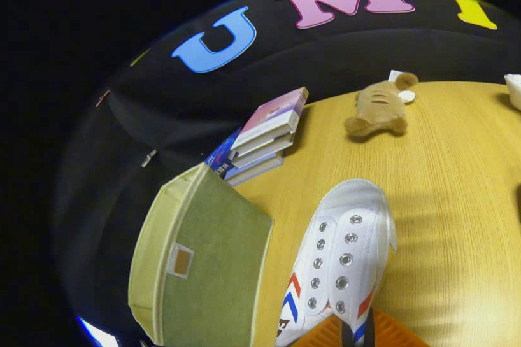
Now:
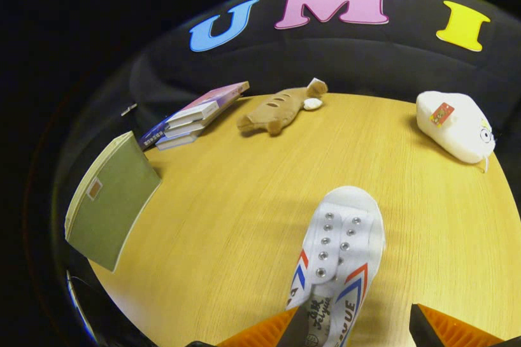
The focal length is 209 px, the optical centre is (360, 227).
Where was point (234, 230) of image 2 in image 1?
[454, 242]
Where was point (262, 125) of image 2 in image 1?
[383, 124]
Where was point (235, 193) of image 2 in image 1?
[418, 203]
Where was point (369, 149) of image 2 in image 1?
[503, 135]
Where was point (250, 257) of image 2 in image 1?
[491, 263]
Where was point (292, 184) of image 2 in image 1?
[476, 181]
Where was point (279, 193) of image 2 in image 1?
[472, 191]
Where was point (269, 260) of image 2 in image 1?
[509, 258]
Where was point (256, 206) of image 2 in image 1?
[459, 211]
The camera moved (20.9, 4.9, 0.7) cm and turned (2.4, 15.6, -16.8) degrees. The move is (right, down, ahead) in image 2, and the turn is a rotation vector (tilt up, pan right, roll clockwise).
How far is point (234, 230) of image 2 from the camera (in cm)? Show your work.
In image 1: (454, 242)
Lens distortion: too large to triangulate
Depth ≈ 25.2 cm
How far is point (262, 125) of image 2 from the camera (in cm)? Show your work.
In image 1: (383, 124)
Lens distortion: too large to triangulate
Depth ≈ 35.5 cm
